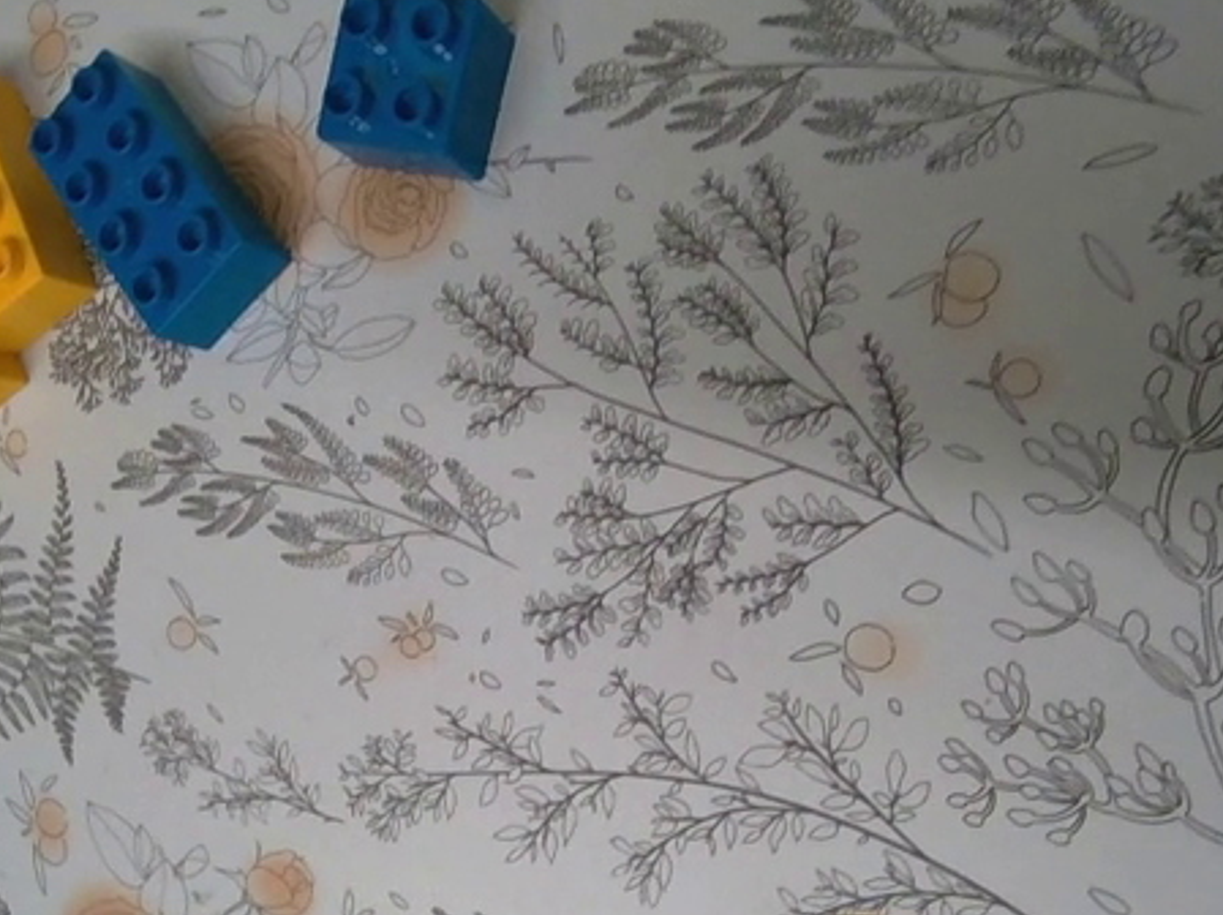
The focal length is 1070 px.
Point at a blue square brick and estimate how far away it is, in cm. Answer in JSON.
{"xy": [415, 77], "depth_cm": 21.3}
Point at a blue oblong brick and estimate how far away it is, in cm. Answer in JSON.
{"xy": [167, 194], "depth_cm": 23.3}
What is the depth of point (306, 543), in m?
0.247
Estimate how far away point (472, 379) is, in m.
0.230
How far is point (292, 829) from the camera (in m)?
0.250
